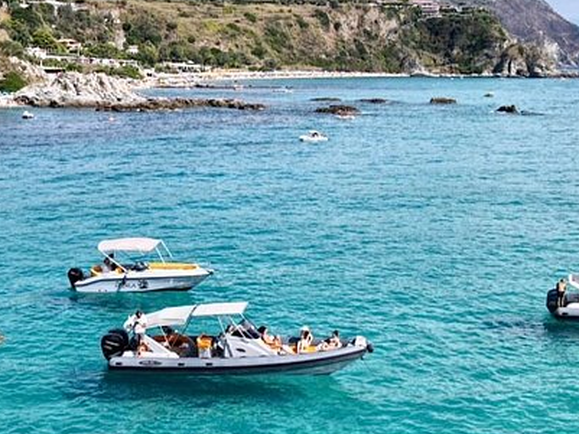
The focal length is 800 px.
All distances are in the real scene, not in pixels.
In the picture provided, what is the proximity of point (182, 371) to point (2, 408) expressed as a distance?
7511 millimetres

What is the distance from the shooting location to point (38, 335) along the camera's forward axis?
38.3 metres

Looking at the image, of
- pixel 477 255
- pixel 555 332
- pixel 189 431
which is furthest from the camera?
pixel 477 255

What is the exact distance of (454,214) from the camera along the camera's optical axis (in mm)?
66195

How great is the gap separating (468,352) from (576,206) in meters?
35.7

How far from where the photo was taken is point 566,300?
137 feet

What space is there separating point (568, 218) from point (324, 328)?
32212mm

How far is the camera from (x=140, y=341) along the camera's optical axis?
111 feet

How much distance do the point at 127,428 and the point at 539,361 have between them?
18738 millimetres

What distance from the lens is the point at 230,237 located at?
190 ft

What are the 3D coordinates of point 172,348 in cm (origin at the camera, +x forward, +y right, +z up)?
(3433, -506, -569)

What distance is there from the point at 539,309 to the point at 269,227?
76.7 ft

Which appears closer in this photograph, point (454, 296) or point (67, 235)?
point (454, 296)

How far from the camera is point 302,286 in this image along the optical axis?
46127 mm

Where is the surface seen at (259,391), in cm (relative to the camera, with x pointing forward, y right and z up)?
(3346, -128, -731)

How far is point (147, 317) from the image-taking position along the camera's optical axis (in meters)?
34.6

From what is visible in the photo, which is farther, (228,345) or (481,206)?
(481,206)

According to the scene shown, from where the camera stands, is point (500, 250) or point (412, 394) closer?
point (412, 394)

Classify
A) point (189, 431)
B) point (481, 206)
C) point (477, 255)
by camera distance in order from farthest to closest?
1. point (481, 206)
2. point (477, 255)
3. point (189, 431)

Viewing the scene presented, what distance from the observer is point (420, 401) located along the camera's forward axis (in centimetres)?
3244

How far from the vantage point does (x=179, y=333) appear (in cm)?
3545

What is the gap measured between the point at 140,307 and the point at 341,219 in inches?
959

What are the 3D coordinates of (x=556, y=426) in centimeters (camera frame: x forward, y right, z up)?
(3066, 987, -778)
